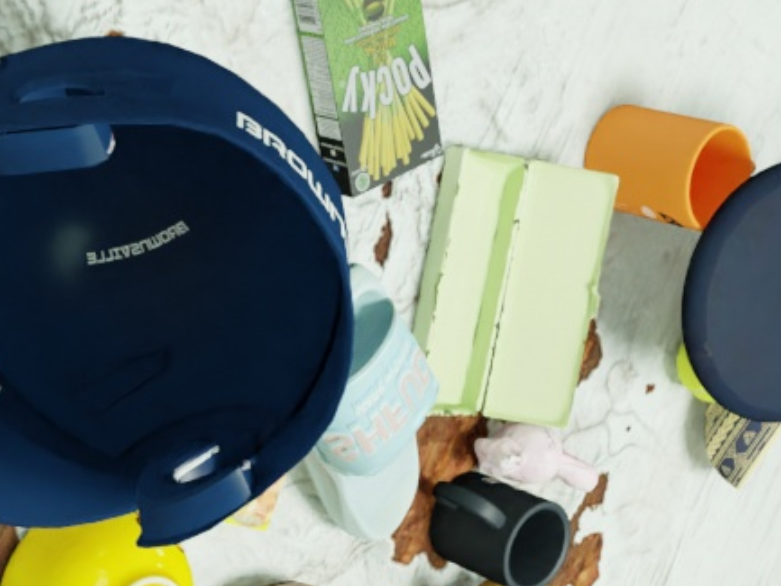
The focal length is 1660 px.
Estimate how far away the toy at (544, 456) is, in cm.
122.8
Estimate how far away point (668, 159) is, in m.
1.18
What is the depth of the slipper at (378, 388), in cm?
105.2
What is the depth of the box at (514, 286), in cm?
116.0
